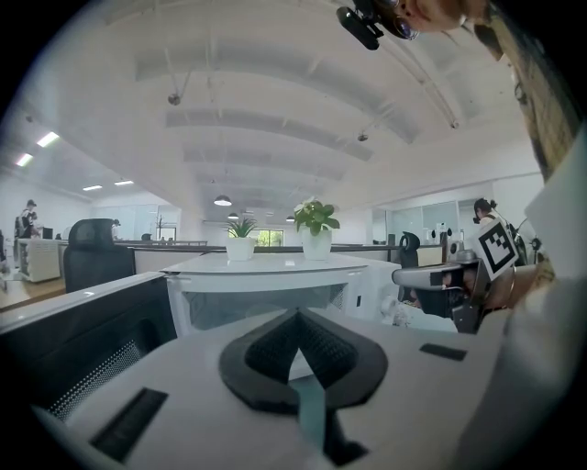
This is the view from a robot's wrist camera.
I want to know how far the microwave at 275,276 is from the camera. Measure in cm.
Roughly 20.0 cm
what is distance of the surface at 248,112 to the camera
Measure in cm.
Roughly 213.7 cm
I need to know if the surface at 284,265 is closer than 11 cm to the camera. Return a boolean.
False
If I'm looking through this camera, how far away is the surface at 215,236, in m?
Roughly 5.096 m
